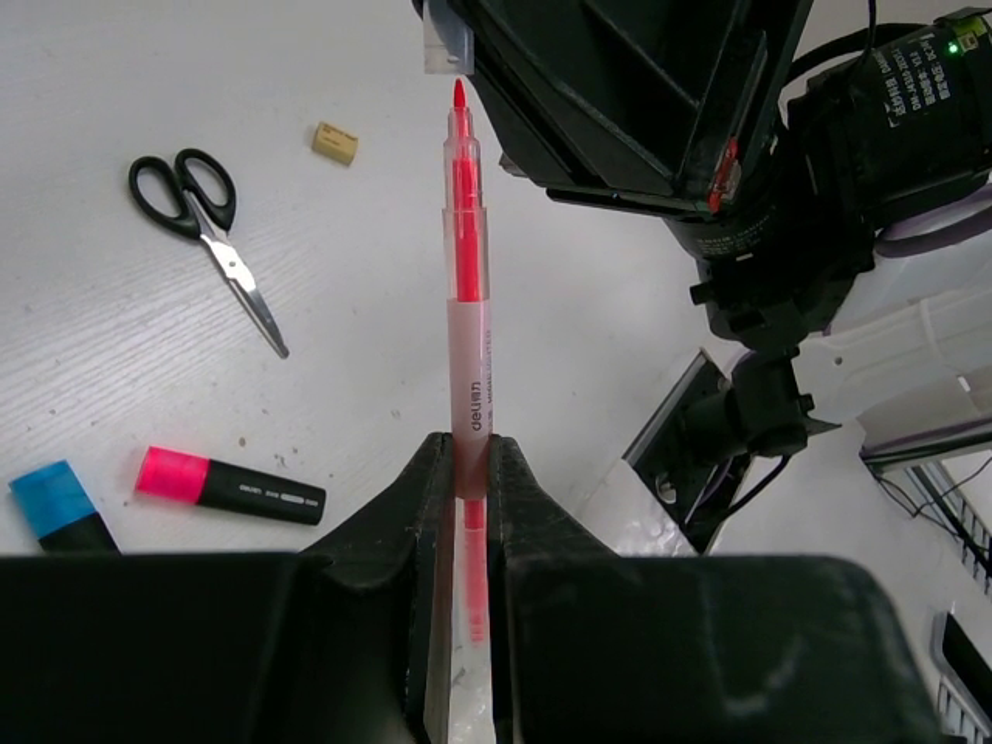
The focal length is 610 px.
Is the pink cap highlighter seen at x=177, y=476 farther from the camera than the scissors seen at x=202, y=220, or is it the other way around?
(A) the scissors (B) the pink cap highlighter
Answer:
A
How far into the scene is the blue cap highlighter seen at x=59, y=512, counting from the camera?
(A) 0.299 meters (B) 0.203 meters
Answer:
A
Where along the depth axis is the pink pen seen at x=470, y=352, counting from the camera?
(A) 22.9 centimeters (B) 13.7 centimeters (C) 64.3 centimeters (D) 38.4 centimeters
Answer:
B
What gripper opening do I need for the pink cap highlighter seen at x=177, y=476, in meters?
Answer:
0.023 meters
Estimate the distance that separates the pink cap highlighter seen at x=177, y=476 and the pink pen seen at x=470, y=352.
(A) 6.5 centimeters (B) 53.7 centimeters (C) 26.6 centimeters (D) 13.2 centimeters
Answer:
C
